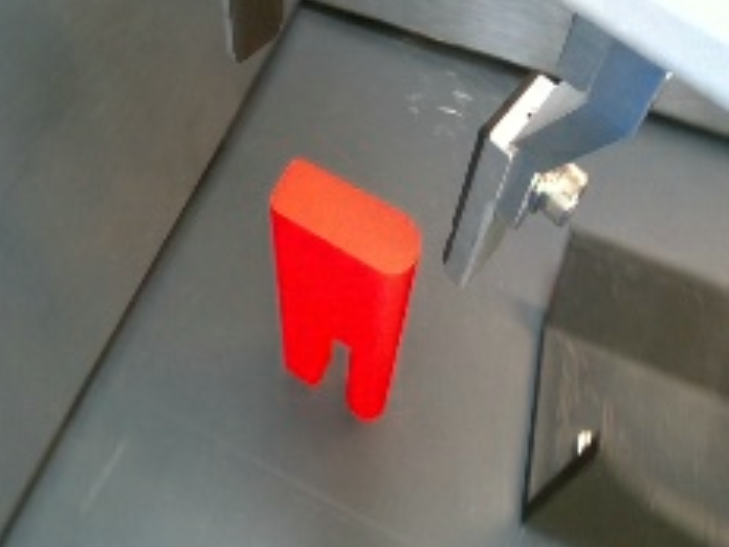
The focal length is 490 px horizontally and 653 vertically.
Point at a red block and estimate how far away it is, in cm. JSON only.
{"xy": [347, 262], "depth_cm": 16.7}
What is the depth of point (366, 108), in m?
0.337
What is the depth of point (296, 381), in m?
0.249
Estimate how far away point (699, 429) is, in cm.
23.1
